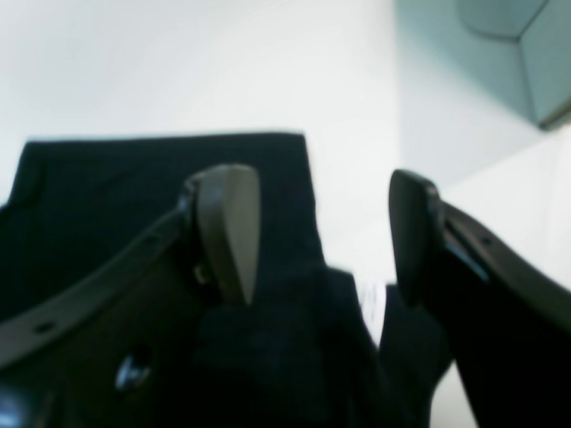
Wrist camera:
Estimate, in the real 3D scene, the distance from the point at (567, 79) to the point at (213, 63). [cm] About 28.8 cm.
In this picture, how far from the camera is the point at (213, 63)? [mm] About 272 mm.
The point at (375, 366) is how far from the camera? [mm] About 188 mm.
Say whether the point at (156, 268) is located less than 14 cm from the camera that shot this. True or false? True.
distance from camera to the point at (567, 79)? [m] About 0.238 m.
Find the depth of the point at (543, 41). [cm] About 26.5 cm.
